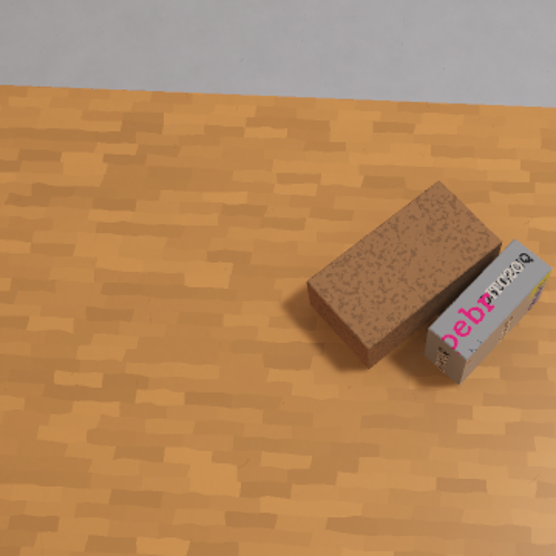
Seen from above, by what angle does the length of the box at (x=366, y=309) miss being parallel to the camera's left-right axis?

38 deg.

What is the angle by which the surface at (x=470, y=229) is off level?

0 deg.

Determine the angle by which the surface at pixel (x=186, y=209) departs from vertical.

90 deg.

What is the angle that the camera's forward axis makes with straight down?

25 deg.

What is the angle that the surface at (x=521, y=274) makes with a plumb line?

90 deg.

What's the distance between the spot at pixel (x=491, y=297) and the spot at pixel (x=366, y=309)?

3 inches.

